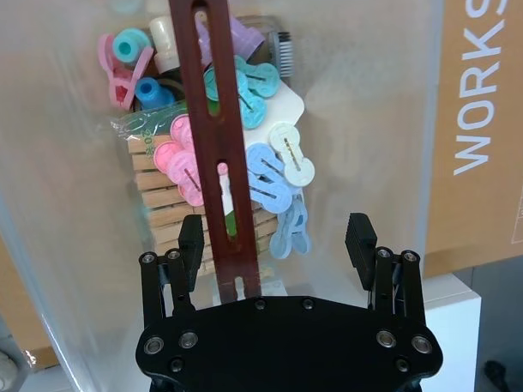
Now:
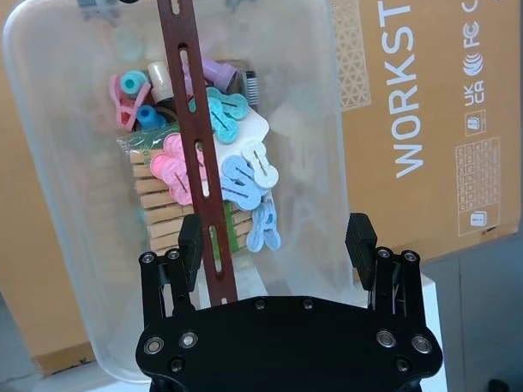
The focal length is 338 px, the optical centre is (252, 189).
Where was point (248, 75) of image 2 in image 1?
[280, 38]
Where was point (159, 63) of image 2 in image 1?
[164, 18]
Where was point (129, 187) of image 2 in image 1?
[127, 179]
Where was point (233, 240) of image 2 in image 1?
[255, 244]
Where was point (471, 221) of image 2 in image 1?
out of view
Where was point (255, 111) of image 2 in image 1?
[287, 87]
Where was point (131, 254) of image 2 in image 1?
[131, 256]
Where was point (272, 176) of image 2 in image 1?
[306, 171]
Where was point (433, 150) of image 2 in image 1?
[503, 145]
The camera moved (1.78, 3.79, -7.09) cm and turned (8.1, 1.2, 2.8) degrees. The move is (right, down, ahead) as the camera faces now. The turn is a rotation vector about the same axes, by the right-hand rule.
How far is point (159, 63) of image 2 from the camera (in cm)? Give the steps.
Match in image 1: (164, 18)
Lens distortion: small
Corrected for the turn = (164, 18) rotated by (-8.1, -1.2, -2.8) degrees = (155, 78)
Shift in y = 78 - 63 = 15 px
Pixels from centre = 78 - 189 = -111 px
Depth = (focal length × move down - pixels from centre × move ahead) / shift = (338 × 3.79 - (-111) × (-7.09)) / 15 = (1281.02 - 786.99) / 15 = 494.03 / 15 = 32.9 cm
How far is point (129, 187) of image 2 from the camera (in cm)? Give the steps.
Match in image 1: (127, 179)
Lens distortion: small
Corrected for the turn = (127, 179) rotated by (-8.1, -1.2, -2.8) degrees = (119, 233)
Shift in y = 233 - 187 = 46 px
Pixels from centre = 233 - 189 = 44 px
Depth = (focal length × move down - pixels from centre × move ahead) / shift = (338 × 3.79 - 44 × (-7.09)) / 46 = (1281.02 - (-311.96)) / 46 = 1592.98 / 46 = 34.6 cm
